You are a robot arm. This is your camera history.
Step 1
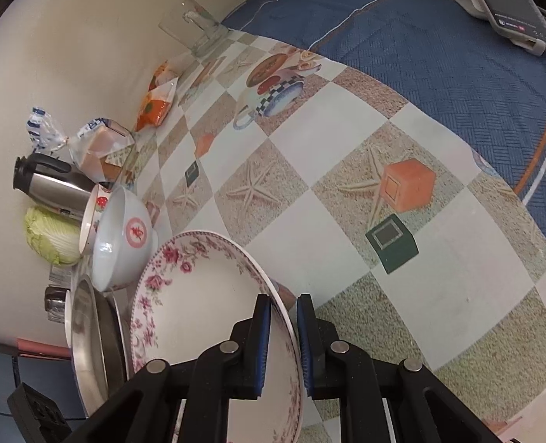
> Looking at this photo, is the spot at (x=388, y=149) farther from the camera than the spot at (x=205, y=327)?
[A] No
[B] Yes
[A] No
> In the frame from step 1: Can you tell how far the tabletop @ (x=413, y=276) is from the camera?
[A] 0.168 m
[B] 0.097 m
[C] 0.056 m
[B] 0.097 m
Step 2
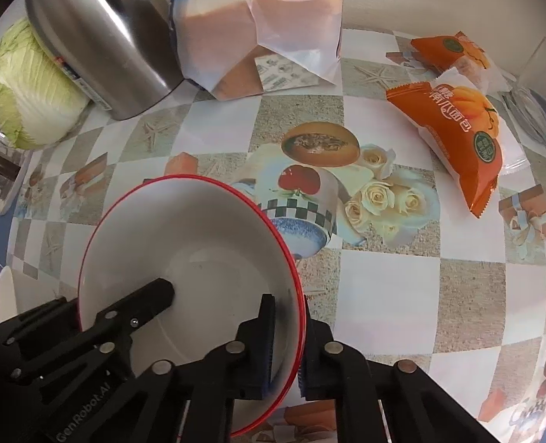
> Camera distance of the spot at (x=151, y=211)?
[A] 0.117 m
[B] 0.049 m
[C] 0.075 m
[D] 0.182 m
[A] 0.117 m
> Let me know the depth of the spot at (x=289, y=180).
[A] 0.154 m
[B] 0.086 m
[A] 0.154 m
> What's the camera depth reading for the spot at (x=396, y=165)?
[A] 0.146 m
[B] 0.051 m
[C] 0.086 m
[A] 0.146 m
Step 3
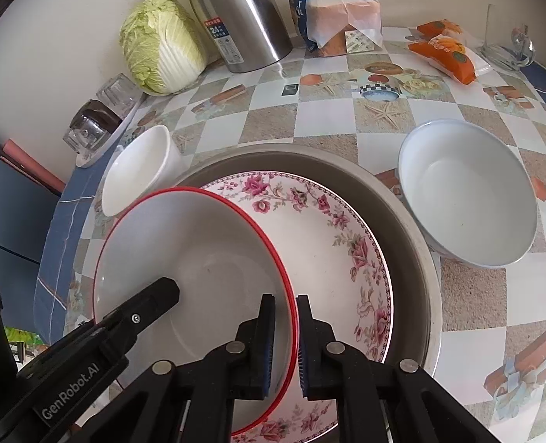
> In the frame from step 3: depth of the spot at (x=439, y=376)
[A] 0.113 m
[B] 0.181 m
[A] 0.113 m
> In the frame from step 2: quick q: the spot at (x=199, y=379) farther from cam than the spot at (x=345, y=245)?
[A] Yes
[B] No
[B] No
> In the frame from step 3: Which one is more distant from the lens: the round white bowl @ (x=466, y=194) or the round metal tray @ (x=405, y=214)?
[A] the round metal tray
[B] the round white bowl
[B] the round white bowl
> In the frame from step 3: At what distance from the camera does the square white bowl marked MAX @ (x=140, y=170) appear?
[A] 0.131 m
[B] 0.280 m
[B] 0.280 m
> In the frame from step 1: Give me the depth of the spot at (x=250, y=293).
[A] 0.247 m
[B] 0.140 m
[B] 0.140 m
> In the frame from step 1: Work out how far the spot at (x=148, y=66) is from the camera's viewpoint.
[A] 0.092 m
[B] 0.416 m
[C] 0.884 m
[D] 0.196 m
[B] 0.416 m
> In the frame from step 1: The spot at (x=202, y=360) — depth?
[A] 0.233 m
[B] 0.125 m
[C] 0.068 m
[C] 0.068 m
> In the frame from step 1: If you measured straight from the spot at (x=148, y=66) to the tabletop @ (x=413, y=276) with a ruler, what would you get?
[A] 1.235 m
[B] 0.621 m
[B] 0.621 m
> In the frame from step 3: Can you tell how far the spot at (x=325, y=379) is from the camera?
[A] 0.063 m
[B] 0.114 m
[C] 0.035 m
[A] 0.063 m
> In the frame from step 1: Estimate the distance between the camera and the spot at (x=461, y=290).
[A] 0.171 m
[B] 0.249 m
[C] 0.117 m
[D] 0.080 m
[D] 0.080 m
